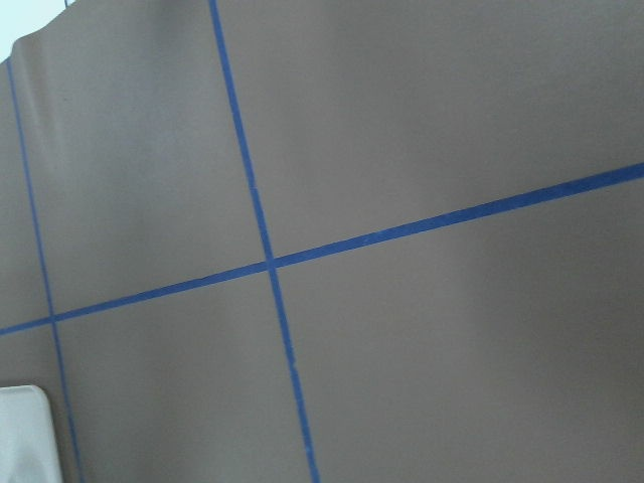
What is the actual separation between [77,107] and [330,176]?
0.398 metres

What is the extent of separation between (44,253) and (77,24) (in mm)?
319

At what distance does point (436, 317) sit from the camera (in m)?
0.389

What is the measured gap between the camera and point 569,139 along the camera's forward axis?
336 mm

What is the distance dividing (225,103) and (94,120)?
0.223 m

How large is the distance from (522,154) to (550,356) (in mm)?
153

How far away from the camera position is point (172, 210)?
1.766 ft

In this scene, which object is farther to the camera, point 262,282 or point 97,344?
point 97,344

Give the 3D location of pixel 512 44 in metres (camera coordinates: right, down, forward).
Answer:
(0.144, -0.148, 0.352)

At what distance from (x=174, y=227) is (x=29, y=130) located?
0.326 metres

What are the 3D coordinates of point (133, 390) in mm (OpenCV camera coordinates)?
(-239, 190, 584)

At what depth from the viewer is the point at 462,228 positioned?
376mm

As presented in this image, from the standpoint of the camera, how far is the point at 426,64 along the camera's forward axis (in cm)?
38.5

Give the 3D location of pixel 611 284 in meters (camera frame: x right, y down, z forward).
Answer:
(0.202, 0.031, 0.326)

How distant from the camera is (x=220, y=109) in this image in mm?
496

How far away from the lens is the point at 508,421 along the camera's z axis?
363 millimetres

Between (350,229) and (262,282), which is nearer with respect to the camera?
(350,229)

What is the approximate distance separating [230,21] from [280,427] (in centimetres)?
42.2

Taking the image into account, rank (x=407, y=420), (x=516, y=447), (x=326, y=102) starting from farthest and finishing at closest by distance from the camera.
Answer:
(x=326, y=102) → (x=407, y=420) → (x=516, y=447)

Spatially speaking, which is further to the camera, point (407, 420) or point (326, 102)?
point (326, 102)

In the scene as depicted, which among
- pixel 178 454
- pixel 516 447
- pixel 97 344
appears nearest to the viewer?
pixel 516 447

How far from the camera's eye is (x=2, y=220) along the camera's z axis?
725mm

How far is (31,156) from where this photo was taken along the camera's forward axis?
26.63 inches
